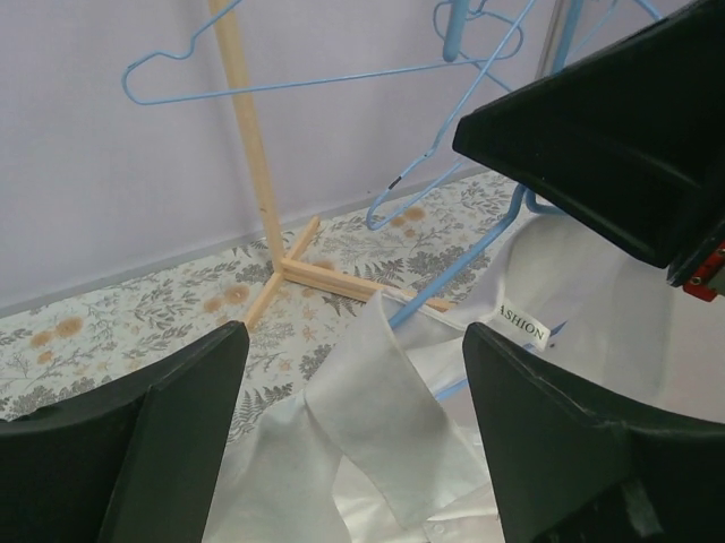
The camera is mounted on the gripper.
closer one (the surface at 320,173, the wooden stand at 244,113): the wooden stand at 244,113
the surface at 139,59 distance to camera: 22in
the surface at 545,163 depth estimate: 6in
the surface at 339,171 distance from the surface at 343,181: 1in
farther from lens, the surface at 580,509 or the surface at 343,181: the surface at 343,181
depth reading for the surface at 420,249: 31in
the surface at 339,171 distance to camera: 32in
